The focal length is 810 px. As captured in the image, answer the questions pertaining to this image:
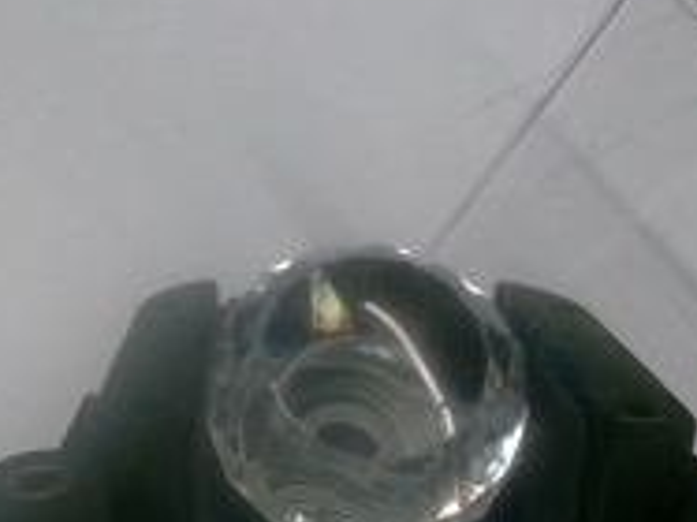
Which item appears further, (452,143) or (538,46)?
(538,46)

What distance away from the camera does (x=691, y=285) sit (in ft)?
0.71

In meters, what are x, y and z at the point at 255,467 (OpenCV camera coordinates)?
(-0.010, 0.022, 0.083)

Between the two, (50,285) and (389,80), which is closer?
(50,285)

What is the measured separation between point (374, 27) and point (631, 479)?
0.20m

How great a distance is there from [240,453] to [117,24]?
7.51 inches

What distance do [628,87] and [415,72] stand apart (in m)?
0.06

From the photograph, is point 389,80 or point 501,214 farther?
point 389,80

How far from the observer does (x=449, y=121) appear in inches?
9.34

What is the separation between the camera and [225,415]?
85 millimetres

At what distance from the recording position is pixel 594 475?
3.08 inches

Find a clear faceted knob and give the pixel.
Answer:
[367, 389]

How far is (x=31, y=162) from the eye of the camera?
212 mm

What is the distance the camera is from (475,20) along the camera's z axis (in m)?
0.26

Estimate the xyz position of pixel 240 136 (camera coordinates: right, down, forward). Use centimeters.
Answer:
(-3.0, -3.4, 22.5)

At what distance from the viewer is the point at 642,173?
9.29 inches

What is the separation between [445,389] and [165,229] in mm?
133

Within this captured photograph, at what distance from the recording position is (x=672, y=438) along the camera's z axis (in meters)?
0.08
